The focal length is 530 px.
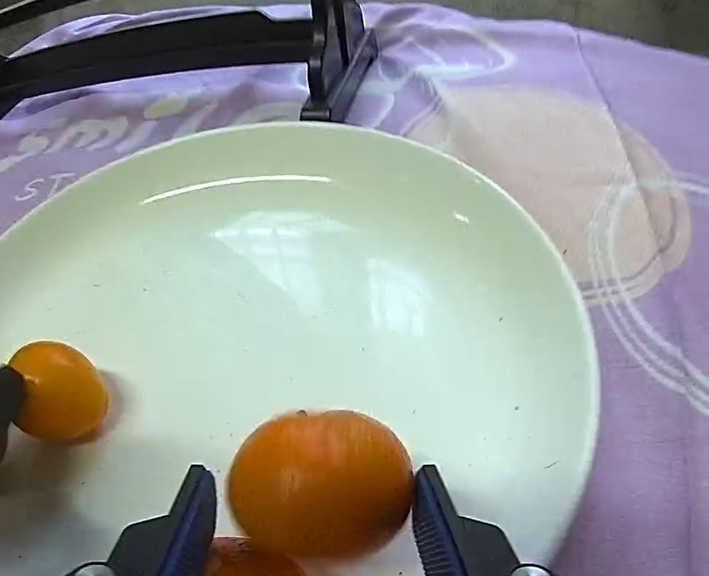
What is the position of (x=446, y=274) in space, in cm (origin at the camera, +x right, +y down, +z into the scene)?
(3.6, -0.5, 20.3)

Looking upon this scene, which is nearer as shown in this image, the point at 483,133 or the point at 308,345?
the point at 308,345

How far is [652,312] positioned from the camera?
18.6cm

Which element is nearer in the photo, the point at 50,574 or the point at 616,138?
the point at 50,574

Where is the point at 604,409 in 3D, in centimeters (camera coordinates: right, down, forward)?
(8.7, 4.0, 16.5)

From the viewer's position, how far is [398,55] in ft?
1.19

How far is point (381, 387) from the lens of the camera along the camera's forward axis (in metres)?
0.18

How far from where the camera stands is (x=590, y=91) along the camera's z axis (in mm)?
294

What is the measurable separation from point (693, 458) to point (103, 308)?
239 millimetres

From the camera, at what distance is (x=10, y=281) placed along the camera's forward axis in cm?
20.8

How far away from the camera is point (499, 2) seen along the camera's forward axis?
0.81 metres

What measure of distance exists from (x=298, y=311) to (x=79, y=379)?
0.282ft

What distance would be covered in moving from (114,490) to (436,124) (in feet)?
0.80

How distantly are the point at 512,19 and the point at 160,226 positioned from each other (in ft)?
2.75

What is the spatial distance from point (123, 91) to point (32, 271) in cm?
21.4

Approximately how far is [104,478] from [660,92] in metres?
0.38

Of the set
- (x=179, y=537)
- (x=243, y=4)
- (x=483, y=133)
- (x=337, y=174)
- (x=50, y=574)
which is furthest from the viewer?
(x=243, y=4)

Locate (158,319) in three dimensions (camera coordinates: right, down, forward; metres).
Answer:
(-0.080, 0.012, 0.205)

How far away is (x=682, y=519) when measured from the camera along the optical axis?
13.4cm

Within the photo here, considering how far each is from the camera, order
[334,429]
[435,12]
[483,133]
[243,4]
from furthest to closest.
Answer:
[243,4] → [435,12] → [483,133] → [334,429]

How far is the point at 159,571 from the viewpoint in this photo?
0.07 meters

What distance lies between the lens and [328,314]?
0.20m

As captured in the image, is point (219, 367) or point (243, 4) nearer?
point (219, 367)
